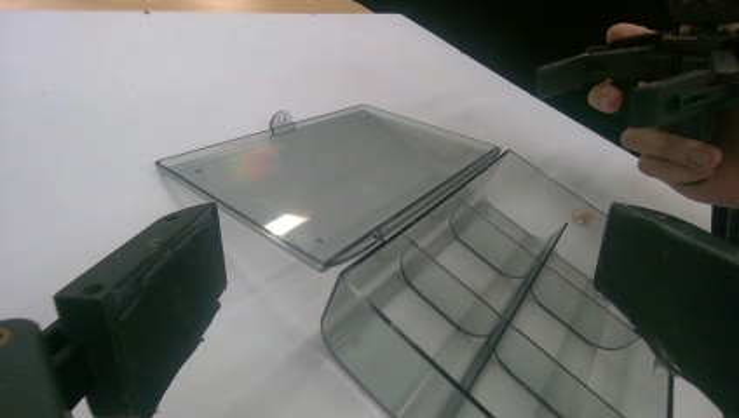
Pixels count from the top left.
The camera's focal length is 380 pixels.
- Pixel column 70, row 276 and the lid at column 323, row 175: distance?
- about 0.142 m
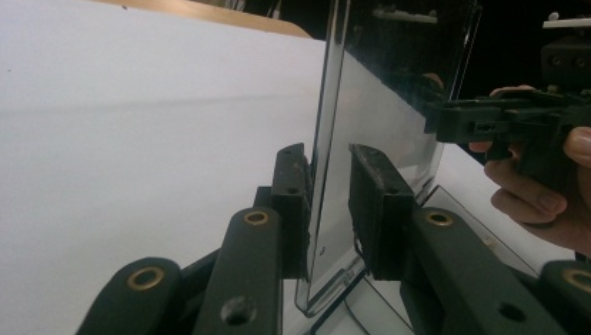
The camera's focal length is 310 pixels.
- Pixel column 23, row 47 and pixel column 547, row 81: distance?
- about 0.374 m
